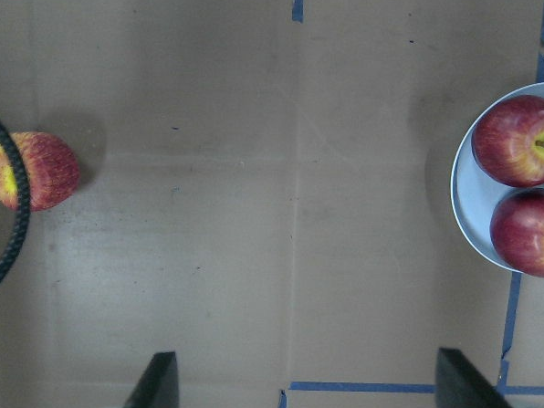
Input: Distance of point column 124, row 166 relative to point column 127, row 189, in cm? Roughly is fine.
Output: 2 centimetres.
Input: How far does point column 129, row 90 lie from the point of view of this shot, in cm? Roughly is fine.
Output: 40 centimetres.
Input: Estimate how far from the lens point column 411, row 212 is. [cm] Roughly is fine.
Output: 42 centimetres.
Input: Camera distance of point column 124, row 166, in cm? Roughly is fine.
Output: 42 centimetres.
Input: Which one is more in the foreground, point column 270, row 393 or point column 522, row 224?
Output: Point column 522, row 224.
